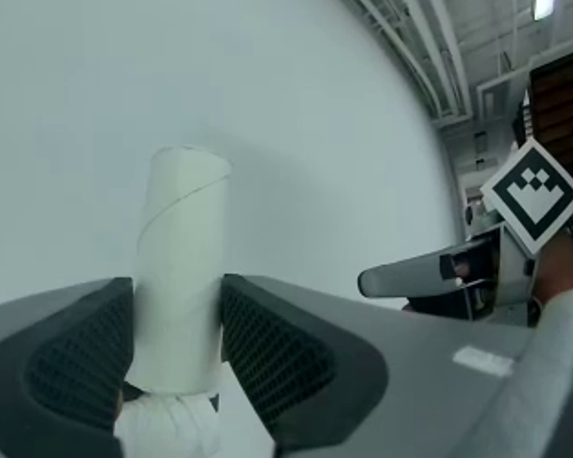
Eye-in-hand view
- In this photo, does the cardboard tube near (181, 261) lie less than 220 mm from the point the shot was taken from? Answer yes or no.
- yes
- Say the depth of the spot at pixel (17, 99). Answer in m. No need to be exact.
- 0.17 m
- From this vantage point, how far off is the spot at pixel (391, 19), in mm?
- 1678 mm
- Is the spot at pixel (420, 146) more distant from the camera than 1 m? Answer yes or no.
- yes
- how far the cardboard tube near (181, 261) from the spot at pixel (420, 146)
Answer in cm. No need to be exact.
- 226 cm
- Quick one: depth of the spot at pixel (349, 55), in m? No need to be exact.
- 1.06 m
